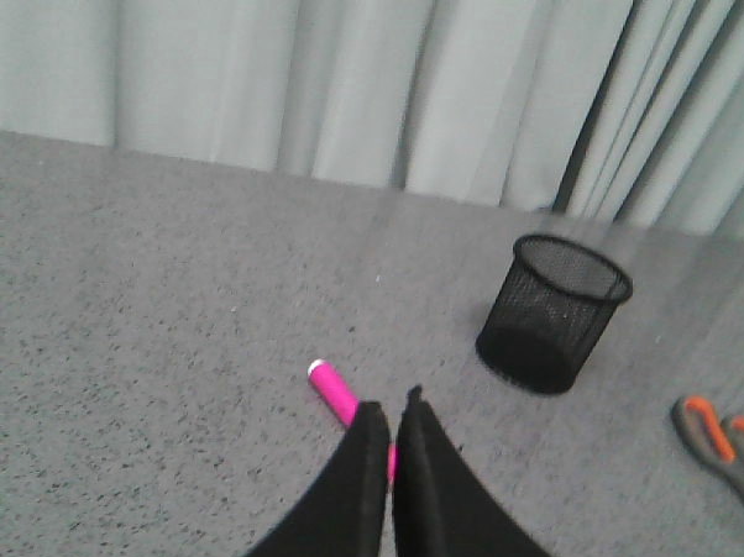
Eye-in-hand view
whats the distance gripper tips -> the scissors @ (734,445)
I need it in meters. 0.443 meters.
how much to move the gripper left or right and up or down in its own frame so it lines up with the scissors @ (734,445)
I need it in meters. Right by 0.260 meters, then down by 0.213 meters.
